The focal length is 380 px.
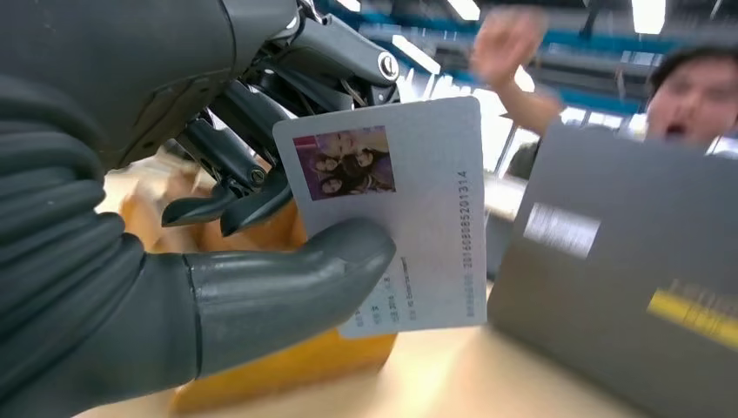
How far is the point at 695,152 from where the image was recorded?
12.36 inches

